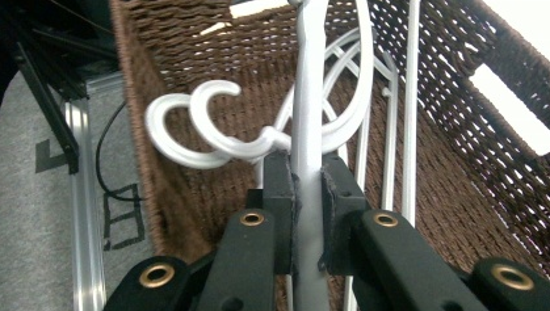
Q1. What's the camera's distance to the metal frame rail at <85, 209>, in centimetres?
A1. ~96.0 cm

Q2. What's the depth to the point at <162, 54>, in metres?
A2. ~0.274 m

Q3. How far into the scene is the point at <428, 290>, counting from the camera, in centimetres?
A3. ~5.0 cm

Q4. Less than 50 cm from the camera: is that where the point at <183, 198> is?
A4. Yes

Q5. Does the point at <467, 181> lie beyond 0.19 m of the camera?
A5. Yes

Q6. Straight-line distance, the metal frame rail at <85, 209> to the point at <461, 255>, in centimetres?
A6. ~108.1 cm

